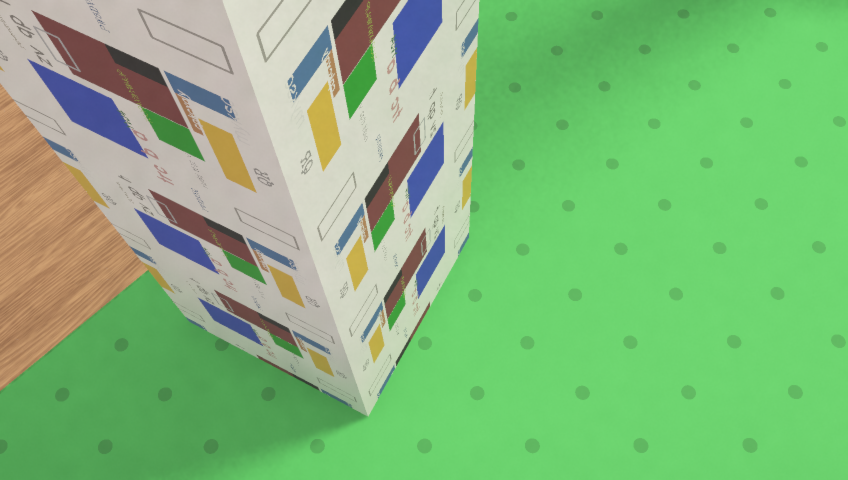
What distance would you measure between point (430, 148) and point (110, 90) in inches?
3.50

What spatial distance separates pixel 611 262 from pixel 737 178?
0.061 metres

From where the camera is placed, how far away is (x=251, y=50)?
0.117 metres

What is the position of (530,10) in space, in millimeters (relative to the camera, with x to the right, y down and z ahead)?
(45, -96, 366)

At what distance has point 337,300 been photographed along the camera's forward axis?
0.203 metres

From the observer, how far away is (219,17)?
110mm

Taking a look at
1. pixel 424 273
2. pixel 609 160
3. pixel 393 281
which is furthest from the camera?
pixel 609 160

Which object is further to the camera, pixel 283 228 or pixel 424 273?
pixel 424 273

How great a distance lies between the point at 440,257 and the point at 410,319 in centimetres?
2.3

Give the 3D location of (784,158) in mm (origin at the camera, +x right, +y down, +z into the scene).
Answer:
(137, -31, 332)

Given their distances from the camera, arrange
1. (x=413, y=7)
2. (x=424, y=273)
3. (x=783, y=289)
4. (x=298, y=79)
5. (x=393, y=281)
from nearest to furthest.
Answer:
(x=298, y=79) → (x=413, y=7) → (x=393, y=281) → (x=424, y=273) → (x=783, y=289)

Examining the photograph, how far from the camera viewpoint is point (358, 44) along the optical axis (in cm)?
15.0

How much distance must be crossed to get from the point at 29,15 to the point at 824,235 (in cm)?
27.6

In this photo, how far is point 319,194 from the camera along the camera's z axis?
164mm

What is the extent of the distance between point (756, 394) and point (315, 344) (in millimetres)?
153

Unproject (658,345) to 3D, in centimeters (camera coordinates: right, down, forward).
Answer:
(8.1, 3.6, 30.2)

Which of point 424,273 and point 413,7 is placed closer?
point 413,7

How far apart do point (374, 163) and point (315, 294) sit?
0.111ft

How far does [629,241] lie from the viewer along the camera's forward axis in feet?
1.047

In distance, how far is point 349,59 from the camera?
149 mm

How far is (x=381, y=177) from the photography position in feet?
0.636

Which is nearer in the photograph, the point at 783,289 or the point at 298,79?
the point at 298,79

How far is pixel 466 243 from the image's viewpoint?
32.1cm
